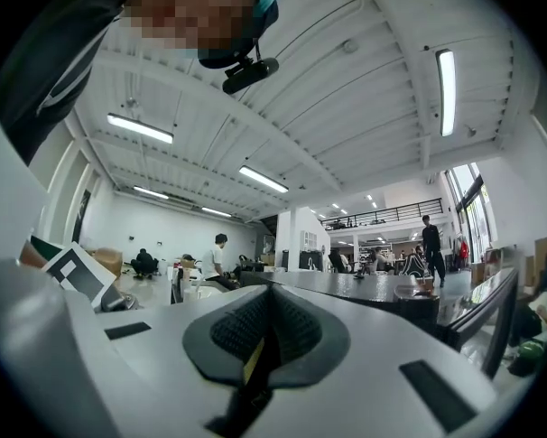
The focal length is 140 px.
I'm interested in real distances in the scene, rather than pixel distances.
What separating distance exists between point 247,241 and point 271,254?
146.8 centimetres

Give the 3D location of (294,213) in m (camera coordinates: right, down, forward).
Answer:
(0.760, -0.192, 4.825)

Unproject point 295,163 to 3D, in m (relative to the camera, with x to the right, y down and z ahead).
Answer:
(0.502, -1.262, 2.914)

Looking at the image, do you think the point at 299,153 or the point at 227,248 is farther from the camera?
the point at 227,248

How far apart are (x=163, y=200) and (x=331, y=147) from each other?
6.30m

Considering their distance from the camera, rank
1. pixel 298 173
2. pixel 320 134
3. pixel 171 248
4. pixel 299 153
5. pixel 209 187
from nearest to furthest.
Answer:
pixel 320 134
pixel 299 153
pixel 298 173
pixel 209 187
pixel 171 248

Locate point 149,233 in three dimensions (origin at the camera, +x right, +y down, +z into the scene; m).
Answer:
(-5.230, 0.644, 4.539)

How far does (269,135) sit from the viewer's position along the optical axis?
2.00 m

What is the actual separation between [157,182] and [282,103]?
494.2 centimetres

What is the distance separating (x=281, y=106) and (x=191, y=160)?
2.54 meters

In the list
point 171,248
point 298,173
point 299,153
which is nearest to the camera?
point 299,153

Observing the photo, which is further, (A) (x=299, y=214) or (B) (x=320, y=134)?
(A) (x=299, y=214)

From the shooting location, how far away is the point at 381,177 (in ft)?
9.06

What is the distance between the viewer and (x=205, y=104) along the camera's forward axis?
62.46 inches

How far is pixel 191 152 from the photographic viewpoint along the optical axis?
2.67 m

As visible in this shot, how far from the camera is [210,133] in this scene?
7.103 feet

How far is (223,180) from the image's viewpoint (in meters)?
3.70

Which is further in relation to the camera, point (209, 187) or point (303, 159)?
point (209, 187)

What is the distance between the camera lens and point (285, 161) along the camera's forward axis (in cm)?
288.6

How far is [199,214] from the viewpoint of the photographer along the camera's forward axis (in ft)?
18.63

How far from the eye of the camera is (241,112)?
162.9cm

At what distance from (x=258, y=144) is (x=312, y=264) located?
3.56 m

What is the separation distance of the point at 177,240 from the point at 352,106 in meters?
6.99
